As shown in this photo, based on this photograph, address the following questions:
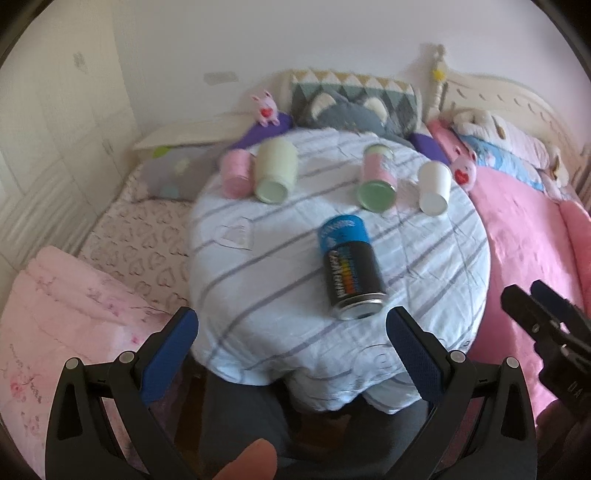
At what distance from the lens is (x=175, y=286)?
2.518ft

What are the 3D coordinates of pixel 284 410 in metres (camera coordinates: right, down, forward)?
(-0.013, 0.356, 0.390)

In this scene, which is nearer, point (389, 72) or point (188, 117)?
point (389, 72)

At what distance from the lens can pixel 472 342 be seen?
0.760ft

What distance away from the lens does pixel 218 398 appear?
33.1cm

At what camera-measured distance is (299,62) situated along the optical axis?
3.318ft

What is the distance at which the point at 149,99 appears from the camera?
1.320 meters

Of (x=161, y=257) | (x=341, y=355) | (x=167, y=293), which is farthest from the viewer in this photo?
(x=161, y=257)

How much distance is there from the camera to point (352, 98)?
0.930 m

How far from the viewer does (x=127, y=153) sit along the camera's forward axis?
4.914 ft

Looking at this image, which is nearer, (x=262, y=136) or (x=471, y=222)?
(x=471, y=222)

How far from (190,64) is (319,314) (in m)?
1.713

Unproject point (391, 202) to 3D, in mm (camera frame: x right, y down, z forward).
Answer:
(161, -65, 337)

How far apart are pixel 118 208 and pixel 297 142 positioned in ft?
4.000

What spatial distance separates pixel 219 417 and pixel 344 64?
1.529 m

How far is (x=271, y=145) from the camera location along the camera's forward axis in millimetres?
372

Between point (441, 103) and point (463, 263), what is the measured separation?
1217mm
